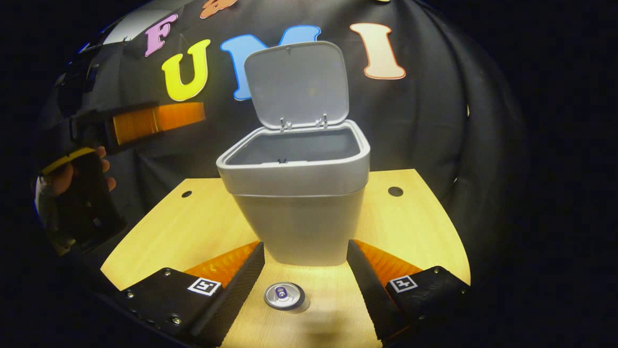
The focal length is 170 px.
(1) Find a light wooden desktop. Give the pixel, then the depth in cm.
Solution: column 182, row 227, 43.1 centimeters
